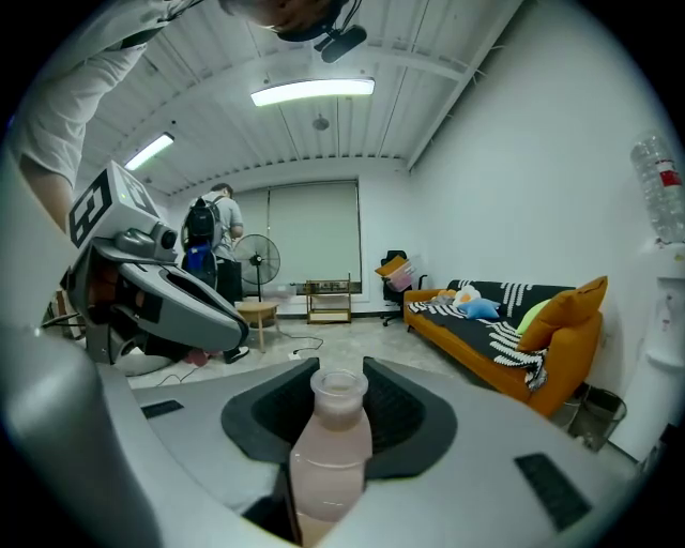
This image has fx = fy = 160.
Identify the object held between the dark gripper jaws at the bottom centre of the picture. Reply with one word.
Bottle

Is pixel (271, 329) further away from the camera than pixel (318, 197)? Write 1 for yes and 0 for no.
0

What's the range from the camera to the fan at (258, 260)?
around 2.51 m

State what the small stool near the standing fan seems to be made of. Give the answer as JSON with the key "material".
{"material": "wood"}

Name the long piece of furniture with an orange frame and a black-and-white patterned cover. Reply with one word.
Sofa

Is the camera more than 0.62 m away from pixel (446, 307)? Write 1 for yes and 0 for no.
1

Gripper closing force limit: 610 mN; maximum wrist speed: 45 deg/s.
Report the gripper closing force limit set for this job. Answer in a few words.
610 mN

